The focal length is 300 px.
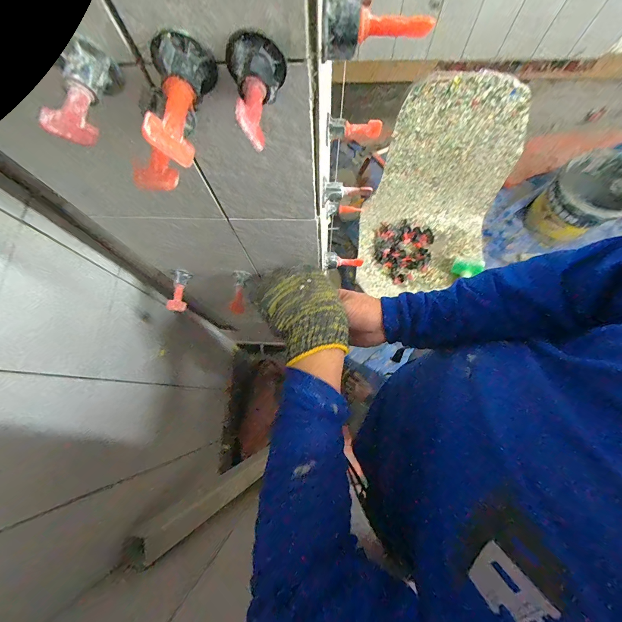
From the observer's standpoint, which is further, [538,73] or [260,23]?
[538,73]

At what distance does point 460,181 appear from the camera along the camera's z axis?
41.07 inches

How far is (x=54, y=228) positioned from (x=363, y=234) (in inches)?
37.87

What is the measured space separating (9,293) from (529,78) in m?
2.084

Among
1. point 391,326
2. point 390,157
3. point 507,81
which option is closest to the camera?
point 391,326

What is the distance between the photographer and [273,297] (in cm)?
34.3

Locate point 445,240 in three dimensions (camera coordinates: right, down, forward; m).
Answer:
(0.507, -0.268, 1.148)

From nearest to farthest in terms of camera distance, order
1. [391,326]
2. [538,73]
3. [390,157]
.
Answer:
1. [391,326]
2. [390,157]
3. [538,73]

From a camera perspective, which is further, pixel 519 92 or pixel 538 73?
pixel 538 73

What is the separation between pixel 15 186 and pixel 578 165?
6.620 ft

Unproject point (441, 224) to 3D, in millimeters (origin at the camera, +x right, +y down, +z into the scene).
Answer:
(494, -329, 1152)

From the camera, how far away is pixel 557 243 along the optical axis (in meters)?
1.580

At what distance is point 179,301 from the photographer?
1.483ft

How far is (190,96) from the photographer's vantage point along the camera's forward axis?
15.8 cm

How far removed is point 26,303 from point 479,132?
1125 mm

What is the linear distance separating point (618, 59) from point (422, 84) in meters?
1.355

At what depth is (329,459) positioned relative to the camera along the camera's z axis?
13.03 inches

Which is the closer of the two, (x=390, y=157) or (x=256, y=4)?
(x=256, y=4)

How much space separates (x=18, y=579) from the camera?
1.001 ft

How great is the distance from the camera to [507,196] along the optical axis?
5.189 feet

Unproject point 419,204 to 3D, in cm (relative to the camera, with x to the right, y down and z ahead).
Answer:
(40.3, -39.5, 112.8)

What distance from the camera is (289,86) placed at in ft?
0.568

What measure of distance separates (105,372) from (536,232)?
1907 millimetres
